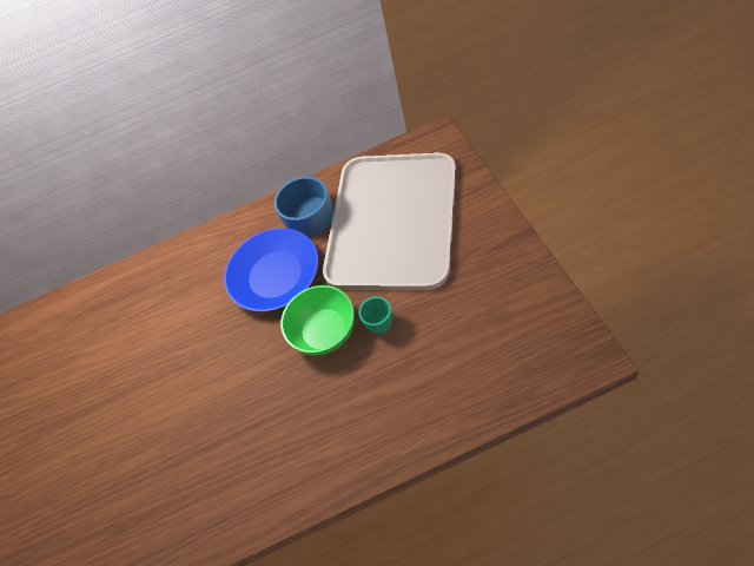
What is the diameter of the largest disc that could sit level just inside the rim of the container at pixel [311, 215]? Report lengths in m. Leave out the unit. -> 0.08
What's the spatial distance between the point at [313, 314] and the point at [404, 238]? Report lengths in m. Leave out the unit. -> 0.19
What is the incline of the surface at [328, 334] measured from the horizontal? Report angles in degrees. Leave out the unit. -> 0
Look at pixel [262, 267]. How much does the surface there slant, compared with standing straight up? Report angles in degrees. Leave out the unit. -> 89
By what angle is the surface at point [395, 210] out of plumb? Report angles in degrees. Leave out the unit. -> 90
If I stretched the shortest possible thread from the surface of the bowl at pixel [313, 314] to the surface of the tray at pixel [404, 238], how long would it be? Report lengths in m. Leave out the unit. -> 0.02
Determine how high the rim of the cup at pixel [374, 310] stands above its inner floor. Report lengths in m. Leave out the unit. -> 0.03
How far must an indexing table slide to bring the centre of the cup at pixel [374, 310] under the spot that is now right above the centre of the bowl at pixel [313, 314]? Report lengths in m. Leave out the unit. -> 0.09
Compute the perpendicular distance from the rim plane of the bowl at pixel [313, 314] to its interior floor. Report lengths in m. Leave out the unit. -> 0.04
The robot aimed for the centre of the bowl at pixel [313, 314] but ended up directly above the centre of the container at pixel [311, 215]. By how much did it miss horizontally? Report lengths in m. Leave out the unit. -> 0.23
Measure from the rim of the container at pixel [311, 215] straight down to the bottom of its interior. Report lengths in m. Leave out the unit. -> 0.05
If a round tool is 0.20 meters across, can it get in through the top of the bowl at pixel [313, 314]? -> no
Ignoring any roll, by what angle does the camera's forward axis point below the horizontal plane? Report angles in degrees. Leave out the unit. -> 57
